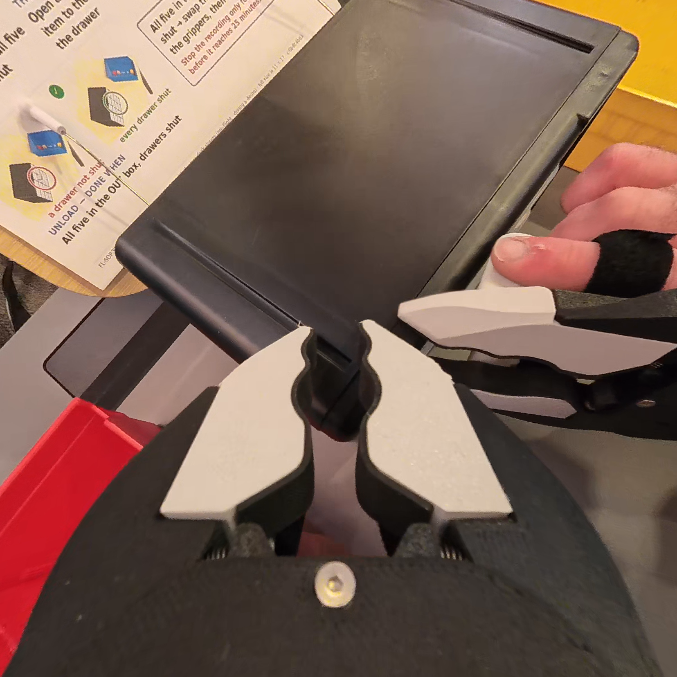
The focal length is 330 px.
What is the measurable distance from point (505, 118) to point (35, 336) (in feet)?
1.749

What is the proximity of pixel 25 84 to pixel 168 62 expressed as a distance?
0.080 meters

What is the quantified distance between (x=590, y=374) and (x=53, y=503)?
420 mm

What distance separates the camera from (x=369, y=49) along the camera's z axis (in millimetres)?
196

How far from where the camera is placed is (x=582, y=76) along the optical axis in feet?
0.575

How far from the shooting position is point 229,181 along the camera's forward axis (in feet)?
0.586

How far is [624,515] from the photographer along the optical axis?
0.960ft

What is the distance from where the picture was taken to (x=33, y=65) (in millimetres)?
189

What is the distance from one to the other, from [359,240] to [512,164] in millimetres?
83

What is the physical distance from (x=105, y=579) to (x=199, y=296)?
0.128 metres

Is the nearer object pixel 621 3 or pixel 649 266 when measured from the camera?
pixel 649 266

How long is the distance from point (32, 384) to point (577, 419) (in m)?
0.539

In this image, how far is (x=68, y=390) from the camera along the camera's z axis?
0.385 m

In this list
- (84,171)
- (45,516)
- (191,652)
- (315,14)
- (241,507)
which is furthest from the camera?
(45,516)

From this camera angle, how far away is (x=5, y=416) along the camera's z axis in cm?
38.2

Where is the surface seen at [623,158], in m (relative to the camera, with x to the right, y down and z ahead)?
(0.127, -0.079, 0.152)

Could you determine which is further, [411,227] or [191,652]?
[411,227]

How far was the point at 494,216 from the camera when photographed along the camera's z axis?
0.514 ft

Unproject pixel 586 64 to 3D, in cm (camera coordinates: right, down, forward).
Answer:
(12.7, -13.9, 17.7)

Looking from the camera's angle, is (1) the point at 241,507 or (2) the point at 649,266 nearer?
(1) the point at 241,507

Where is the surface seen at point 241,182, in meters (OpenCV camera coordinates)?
(-0.051, -0.081, 0.177)

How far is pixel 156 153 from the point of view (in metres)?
0.222

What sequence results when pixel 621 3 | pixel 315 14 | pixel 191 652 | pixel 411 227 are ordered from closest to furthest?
1. pixel 191 652
2. pixel 411 227
3. pixel 315 14
4. pixel 621 3
